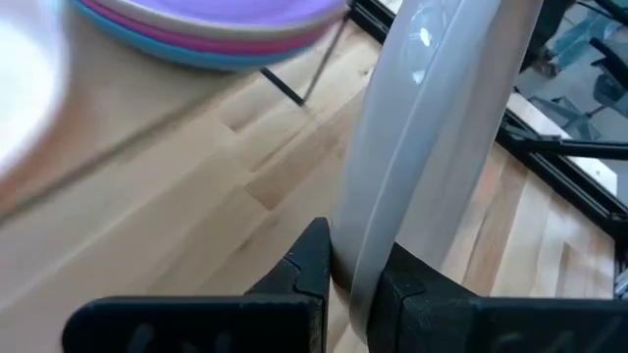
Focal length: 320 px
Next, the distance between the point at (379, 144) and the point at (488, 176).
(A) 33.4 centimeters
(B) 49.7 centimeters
B
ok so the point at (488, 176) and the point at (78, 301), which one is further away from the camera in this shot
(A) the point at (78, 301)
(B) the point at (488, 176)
B
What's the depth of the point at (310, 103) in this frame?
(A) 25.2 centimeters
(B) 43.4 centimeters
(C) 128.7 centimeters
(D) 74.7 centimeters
B
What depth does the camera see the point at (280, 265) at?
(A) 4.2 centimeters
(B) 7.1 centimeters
B
